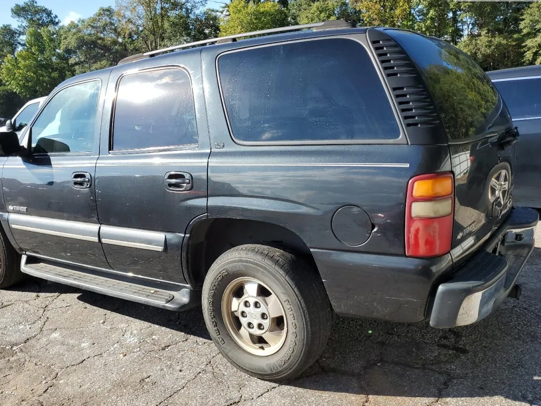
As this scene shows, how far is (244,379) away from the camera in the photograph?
2.65 m

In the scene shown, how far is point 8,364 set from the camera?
2923mm

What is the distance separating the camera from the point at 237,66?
8.77 ft

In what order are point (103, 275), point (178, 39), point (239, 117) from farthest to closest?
point (178, 39) > point (103, 275) > point (239, 117)

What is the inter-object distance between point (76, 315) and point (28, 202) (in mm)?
1009

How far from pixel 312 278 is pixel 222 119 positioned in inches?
42.4

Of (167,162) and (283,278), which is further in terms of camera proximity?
(167,162)

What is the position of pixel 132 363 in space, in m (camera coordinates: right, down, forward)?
(-0.90, 1.05, 2.86)

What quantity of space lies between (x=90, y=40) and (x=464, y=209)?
6072cm

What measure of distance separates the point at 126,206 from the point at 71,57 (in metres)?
62.5

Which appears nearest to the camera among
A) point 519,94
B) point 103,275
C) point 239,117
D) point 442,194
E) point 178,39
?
point 442,194

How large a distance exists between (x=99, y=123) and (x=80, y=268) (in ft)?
3.89

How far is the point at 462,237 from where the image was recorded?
7.46ft

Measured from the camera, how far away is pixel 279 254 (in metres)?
2.44

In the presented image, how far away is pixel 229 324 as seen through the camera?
2.67 metres

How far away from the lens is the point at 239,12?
40332 millimetres

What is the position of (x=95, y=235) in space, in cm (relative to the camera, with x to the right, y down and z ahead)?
(-127, 24, 318)

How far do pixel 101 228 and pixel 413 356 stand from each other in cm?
226

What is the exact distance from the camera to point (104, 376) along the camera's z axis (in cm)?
273

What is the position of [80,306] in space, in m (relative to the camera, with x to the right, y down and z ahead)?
(-1.66, 0.91, 3.82)

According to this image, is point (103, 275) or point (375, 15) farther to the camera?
point (375, 15)

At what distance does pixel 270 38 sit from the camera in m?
2.59
